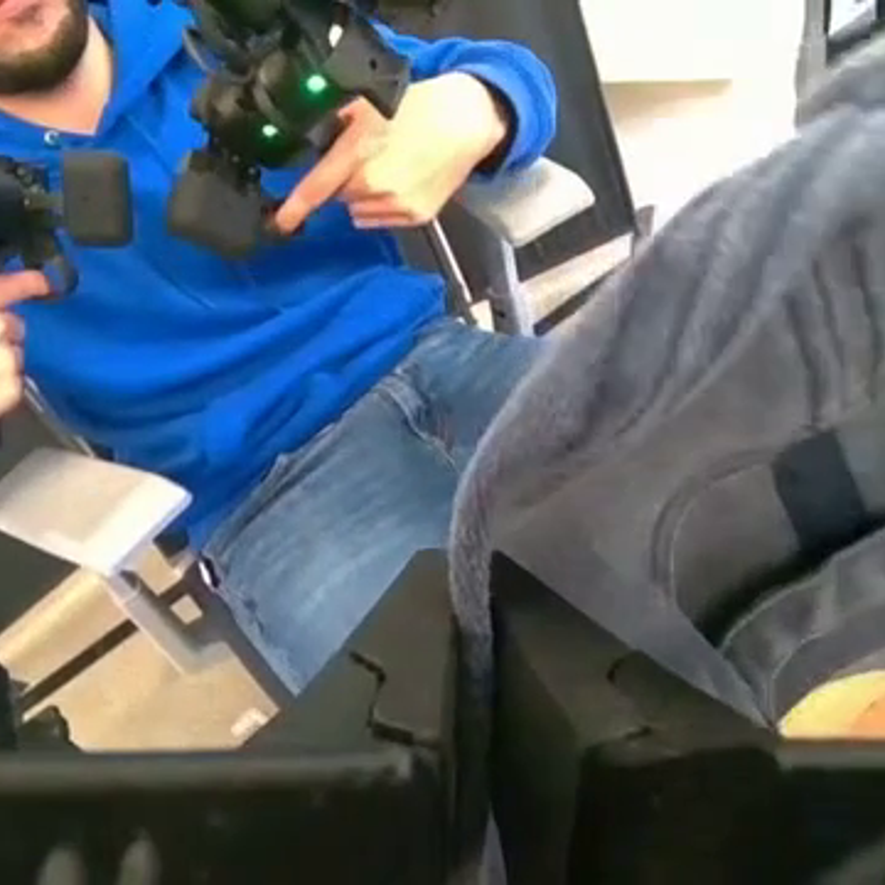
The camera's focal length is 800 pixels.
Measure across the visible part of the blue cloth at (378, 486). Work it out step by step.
Physical size ≈ 40.8 cm
Edges: (242, 623), (527, 338)
Size in the image = √((527 − 242)² + (623 − 338)²) = 403 px
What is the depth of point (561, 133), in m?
2.13
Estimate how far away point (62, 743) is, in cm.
40.1
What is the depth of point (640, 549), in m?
0.11
